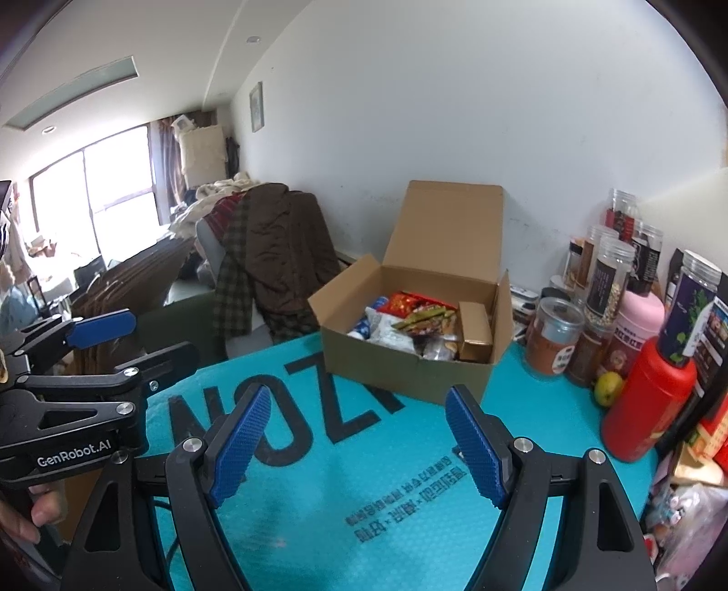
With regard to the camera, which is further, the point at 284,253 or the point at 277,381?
the point at 284,253

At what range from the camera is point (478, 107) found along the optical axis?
0.477 meters

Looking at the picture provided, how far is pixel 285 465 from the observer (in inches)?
11.11

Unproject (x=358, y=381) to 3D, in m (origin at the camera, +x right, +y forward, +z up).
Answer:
(-0.002, 0.400, -0.103)

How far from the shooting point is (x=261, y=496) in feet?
0.800

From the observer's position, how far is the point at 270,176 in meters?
1.755

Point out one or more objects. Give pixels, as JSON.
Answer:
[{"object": "pink bottle", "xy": [639, 318]}, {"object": "small yellow-green fruit", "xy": [609, 387]}, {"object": "red bottle", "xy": [648, 400]}]

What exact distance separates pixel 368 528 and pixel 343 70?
1.251 metres

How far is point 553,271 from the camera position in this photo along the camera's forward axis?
1.618 feet

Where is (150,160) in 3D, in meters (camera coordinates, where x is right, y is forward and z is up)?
(-2.507, 2.291, 1.803)

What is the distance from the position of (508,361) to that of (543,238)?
284 mm

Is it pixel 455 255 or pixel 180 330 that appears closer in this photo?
pixel 455 255

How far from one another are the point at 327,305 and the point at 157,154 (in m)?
3.476

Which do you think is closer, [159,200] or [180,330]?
[180,330]

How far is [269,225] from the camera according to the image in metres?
0.861

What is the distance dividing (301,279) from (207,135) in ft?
8.117

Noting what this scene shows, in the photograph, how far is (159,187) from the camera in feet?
8.111

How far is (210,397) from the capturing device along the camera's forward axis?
14.33 inches
